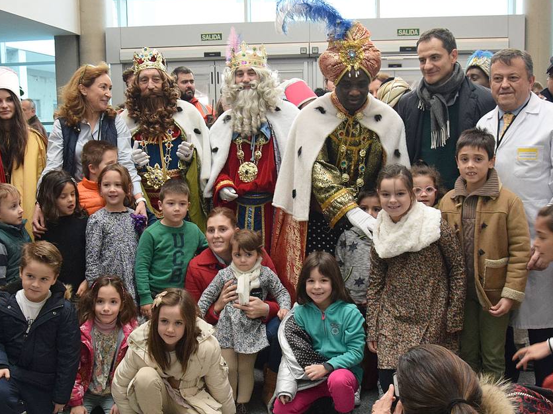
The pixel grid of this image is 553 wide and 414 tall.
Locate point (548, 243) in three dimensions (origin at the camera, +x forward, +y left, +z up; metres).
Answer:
(2.70, -1.01, -0.14)

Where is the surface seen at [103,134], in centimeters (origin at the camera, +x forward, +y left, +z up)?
(440, 107, 45)

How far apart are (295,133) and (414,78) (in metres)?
7.21

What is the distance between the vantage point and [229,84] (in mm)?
4453

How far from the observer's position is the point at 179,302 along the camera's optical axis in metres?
3.29

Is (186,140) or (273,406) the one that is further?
(186,140)

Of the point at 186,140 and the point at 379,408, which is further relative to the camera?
the point at 186,140

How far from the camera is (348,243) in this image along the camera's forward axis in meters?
3.96

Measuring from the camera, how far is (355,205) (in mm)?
3945

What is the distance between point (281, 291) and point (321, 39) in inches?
303

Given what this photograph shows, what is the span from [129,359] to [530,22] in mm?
9445

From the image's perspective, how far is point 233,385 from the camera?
12.4ft

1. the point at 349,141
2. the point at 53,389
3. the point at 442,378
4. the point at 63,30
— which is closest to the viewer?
the point at 442,378

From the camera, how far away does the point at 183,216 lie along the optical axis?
4049 millimetres

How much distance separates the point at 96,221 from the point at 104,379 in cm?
88

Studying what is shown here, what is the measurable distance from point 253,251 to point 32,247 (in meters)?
1.13

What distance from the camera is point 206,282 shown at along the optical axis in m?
3.90

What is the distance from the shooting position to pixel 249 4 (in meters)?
12.2

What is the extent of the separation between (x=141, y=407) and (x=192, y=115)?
6.60 feet

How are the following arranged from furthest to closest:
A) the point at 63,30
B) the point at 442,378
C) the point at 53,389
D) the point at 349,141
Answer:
the point at 63,30, the point at 349,141, the point at 53,389, the point at 442,378

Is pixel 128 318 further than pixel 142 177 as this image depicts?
No

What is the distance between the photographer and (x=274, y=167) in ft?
14.4

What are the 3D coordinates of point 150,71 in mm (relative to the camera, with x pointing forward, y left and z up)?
(4518, 794, 852)
